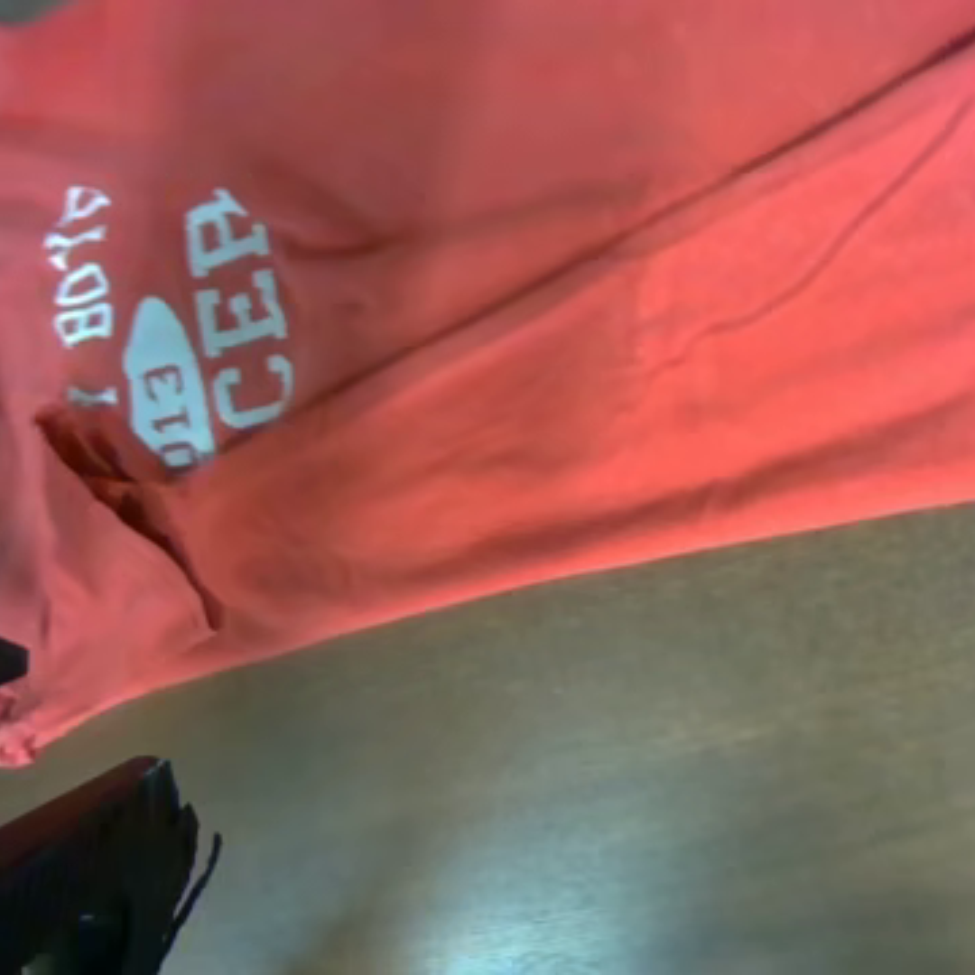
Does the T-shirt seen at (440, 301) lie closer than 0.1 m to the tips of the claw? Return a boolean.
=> false
